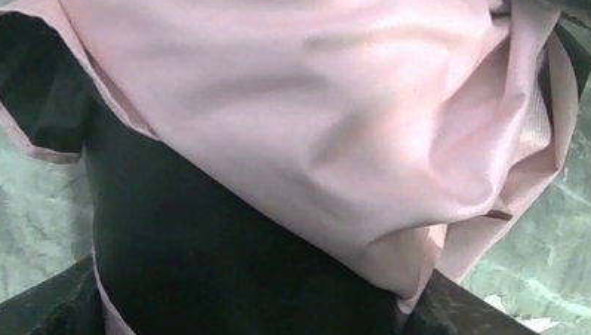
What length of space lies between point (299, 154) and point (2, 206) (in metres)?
0.086

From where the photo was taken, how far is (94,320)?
97mm

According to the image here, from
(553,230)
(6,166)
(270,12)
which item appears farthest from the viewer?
(553,230)

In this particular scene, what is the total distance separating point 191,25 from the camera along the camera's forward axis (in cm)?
8.5

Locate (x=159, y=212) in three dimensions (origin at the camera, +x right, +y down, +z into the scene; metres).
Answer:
(-0.020, 0.007, 0.095)

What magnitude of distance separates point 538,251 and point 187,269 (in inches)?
5.20

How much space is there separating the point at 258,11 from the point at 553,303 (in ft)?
0.527

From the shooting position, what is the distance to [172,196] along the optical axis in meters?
0.094

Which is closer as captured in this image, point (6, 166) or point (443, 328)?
point (443, 328)

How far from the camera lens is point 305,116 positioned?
0.084m

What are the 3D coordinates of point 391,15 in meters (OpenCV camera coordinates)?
(0.012, -0.020, 0.083)

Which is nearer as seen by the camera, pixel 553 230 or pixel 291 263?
pixel 291 263

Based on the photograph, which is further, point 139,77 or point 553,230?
point 553,230

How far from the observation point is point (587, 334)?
214 millimetres

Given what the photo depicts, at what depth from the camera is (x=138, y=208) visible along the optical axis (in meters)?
0.096

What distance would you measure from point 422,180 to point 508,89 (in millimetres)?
20

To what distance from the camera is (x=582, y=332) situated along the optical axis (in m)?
0.213

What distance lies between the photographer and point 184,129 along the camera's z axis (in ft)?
0.290

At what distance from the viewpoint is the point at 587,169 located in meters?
0.185

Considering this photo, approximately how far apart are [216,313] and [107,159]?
0.094ft

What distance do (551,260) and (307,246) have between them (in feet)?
0.419

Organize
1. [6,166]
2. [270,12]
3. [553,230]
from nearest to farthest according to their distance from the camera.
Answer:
1. [270,12]
2. [6,166]
3. [553,230]

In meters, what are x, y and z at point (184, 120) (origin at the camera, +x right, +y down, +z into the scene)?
(-0.015, -0.006, 0.088)
